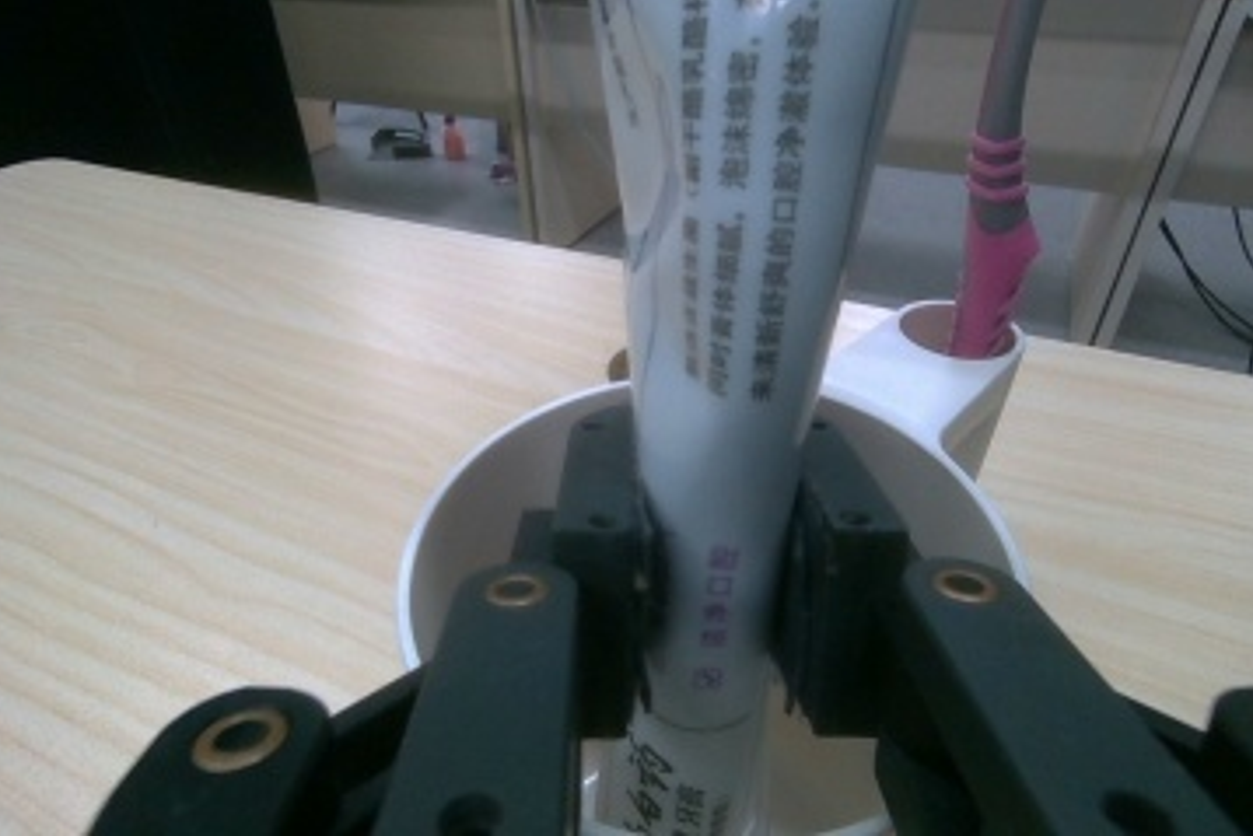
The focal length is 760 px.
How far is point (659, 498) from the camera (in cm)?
7.9
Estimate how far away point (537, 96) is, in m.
1.633
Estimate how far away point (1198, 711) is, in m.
0.172
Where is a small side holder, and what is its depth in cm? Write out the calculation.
Location: (936, 393)
Edge pixels: (847, 347), (1001, 403)
Size in the image = √((1001 − 847)² + (403 − 347)²) = 164 px
Actual size ≈ 2.7 cm
Depth = focal length × actual size ÷ size in the image = 760 × 2.7 ÷ 164 = 12.5 cm
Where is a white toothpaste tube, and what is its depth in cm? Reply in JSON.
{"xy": [750, 78], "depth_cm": 5.6}
